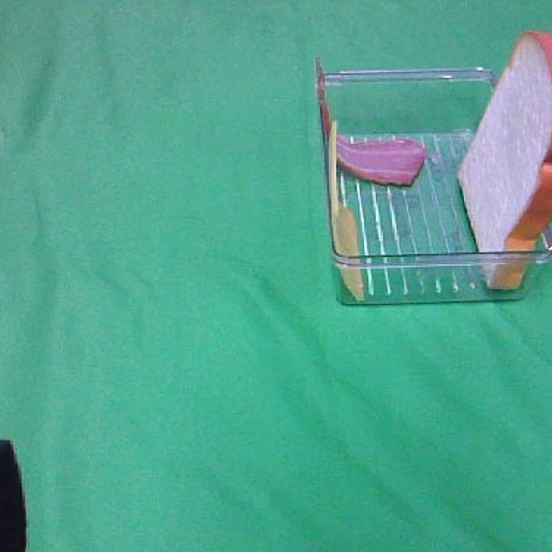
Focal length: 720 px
Query: lateral delta fingertips to the white bread at (x=526, y=144)
Answer in mm. No need to be exact. Use signs: + is left.
Result: -128
Query: What up/down adjustment of the end effector, in its own frame, centers it on the white bread at (x=526, y=144), in mm? No need to be exact. Count up as positive.
Result: +6
Query: How far forward is the white bread at (x=526, y=144), measured from the fingertips along where the gripper points, in mm? No need to be exact.
Result: 315
